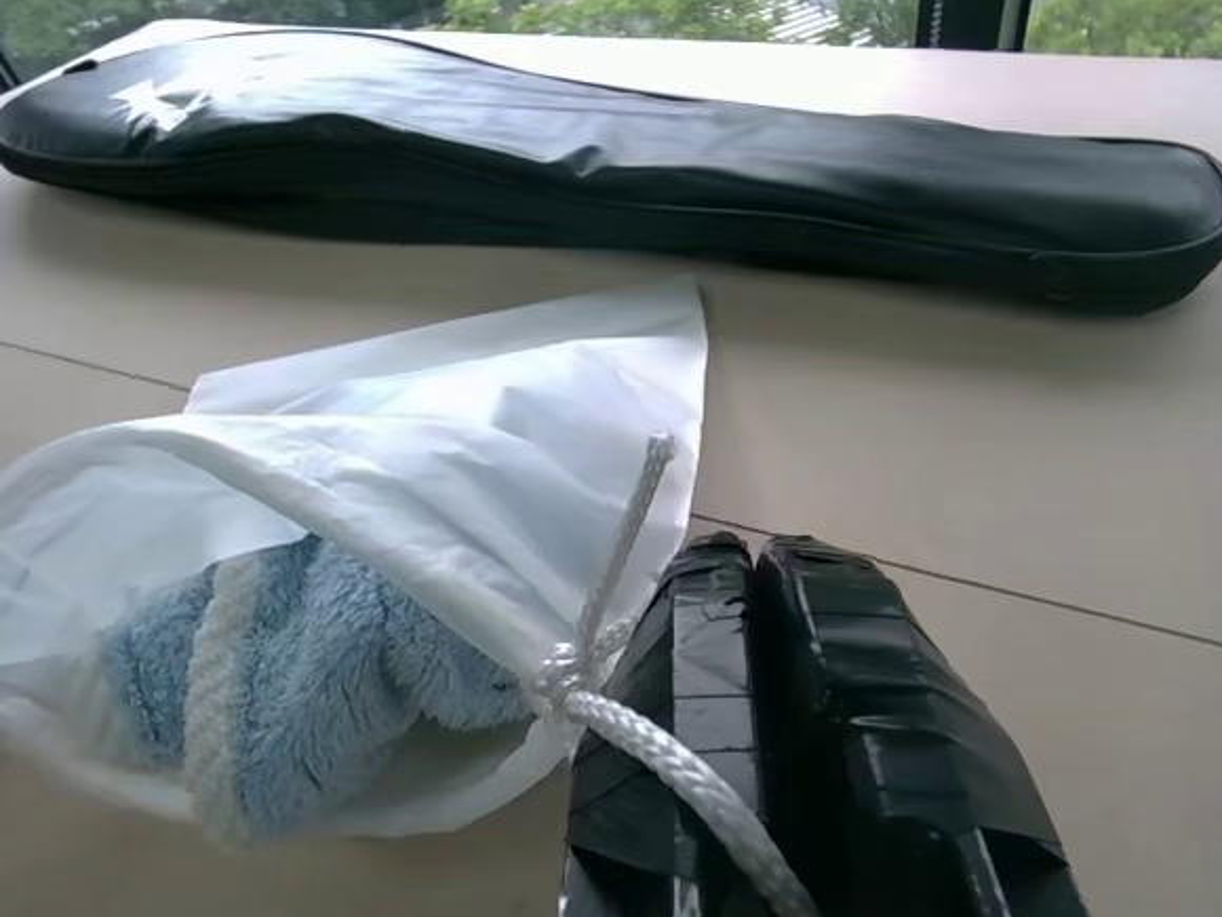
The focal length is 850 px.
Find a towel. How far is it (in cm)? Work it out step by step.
Position in the image: (268, 677)
Edge pixels: (223, 564), (342, 801)
Size in pixels = sqrt((342 - 223)**2 + (801 - 564)**2) = 265 px
True size ~ 4.5 cm
Distance from the camera = focal length * true size / size in pixels = 850 * 4.5 / 265 = 14.4 cm
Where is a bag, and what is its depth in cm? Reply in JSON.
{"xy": [597, 165], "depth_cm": 33.9}
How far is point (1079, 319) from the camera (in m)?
0.285
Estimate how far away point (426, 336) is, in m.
0.320
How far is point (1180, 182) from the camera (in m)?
0.303
